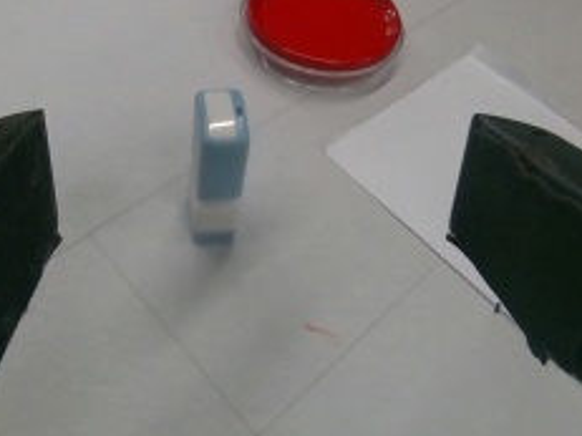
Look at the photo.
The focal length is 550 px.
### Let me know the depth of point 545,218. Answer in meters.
Roughly 0.087 meters.

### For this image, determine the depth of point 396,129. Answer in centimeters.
Somewhere near 25.0 centimeters.

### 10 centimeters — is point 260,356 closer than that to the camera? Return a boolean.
False

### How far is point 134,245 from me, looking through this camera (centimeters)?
Roughly 19.6 centimeters.

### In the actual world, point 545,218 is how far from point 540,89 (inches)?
I get 8.7 inches.

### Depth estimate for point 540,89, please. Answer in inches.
Point 540,89 sits about 11.1 inches away.

